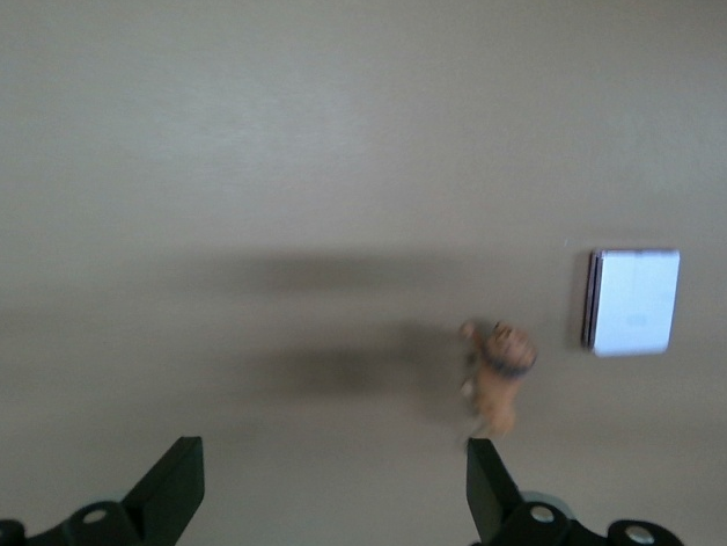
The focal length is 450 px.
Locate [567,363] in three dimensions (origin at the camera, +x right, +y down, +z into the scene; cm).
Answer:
(17.8, 7.8, 38.7)

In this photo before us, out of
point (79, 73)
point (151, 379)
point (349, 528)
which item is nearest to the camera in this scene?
point (79, 73)

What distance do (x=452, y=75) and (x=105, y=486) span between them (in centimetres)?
41.0

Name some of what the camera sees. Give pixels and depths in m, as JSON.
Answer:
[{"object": "lion", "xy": [497, 386], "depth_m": 0.331}, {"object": "phone", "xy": [636, 299], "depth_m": 0.376}]

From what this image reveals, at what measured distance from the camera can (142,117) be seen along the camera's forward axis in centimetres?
30.6

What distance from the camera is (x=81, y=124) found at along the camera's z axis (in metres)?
0.301

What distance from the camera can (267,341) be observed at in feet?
1.131

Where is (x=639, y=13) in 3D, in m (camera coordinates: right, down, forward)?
(0.212, -0.199, 0.344)

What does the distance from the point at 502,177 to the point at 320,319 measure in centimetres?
18.0

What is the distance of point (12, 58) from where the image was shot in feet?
0.949

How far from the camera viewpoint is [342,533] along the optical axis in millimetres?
382

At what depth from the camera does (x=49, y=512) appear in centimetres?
34.2

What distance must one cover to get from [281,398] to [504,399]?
17.2cm

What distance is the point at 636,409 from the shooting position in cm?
40.6

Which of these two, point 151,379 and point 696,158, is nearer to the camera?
point 151,379

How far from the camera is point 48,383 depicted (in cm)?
32.5

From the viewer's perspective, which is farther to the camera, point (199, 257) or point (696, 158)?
point (696, 158)

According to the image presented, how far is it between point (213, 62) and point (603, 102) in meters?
0.295
